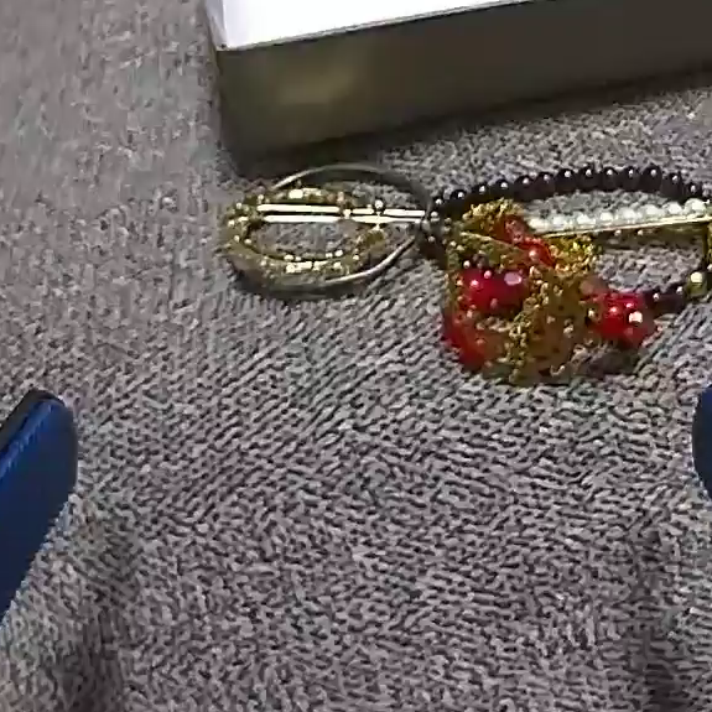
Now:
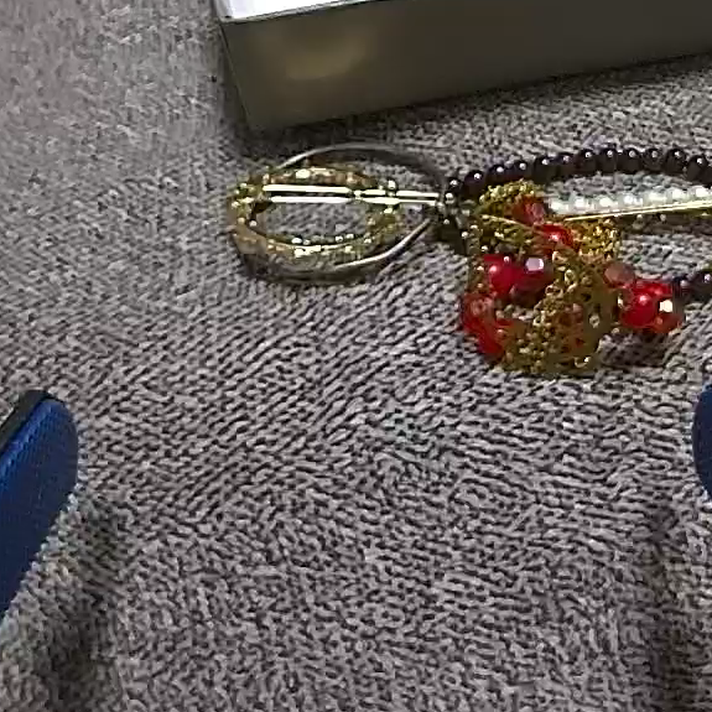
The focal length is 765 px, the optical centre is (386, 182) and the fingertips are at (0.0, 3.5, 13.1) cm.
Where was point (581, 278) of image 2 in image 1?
[556, 291]
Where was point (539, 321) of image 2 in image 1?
[516, 332]
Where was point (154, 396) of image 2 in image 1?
[154, 404]
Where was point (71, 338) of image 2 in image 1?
[75, 349]
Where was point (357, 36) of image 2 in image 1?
[348, 62]
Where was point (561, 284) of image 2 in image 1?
[537, 297]
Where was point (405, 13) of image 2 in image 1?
[394, 39]
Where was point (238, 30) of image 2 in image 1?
[233, 57]
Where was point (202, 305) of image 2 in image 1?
[199, 318]
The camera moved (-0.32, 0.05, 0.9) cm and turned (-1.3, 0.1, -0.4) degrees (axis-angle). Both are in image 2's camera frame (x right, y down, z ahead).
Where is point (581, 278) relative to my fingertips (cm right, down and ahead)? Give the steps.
Same point in image 1: (556, 291)
Lens distortion: small
Without the rotation = (556, 291) rotated by (1.3, -0.1, 0.4) degrees = (553, 274)
Disparity in x = 553 - 581 = -28 px
Pixels from centre = 553 - 386 = 167 px
Depth = (focal length × move right - pixels from centre × move ahead) / disparity = (765 × (-0.32) - 167 × 0.9) / (-28) = (-244.8 - 150.3) / (-28) = -395.1 / (-28) = 14.1 cm
Right of the camera = (x - centre x) × depth / focal length = (581 - 386) × 14.1 / 765 = 3.6 cm
Down from the camera = (y - centre y) × depth / focal length = (278 - 182) × 14.1 / 765 = 1.8 cm
From the fingertips = (right, down, depth) - fingertips = (3.6, 1.8, 14.1) - (0.0, 3.5, 13.1) = (3.6, -1.7, 1.0) cm
Between the fingers? maybe
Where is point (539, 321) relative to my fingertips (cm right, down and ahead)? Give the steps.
Same point in image 1: (516, 332)
Lens distortion: small
Without the rotation = (516, 332) rotated by (1.3, -0.1, 0.4) degrees = (513, 315)
Disparity in x = 513 - 539 = -26 px
Pixels from centre = 513 - 386 = 127 px
Depth = (focal length × move right - pixels from centre × move ahead) / disparity = (765 × (-0.32) - 127 × 0.9) / (-26) = (-244.8 - 114.3) / (-26) = -359.1 / (-26) = 13.8 cm
Right of the camera = (x - centre x) × depth / focal length = (539 - 386) × 13.8 / 765 = 2.8 cm
Down from the camera = (y - centre y) × depth / focal length = (321 - 182) × 13.8 / 765 = 2.5 cm
From the fingertips = (right, down, depth) - fingertips = (2.8, 2.5, 13.8) - (0.0, 3.5, 13.1) = (2.8, -1.0, 0.7) cm
Between the fingers? maybe
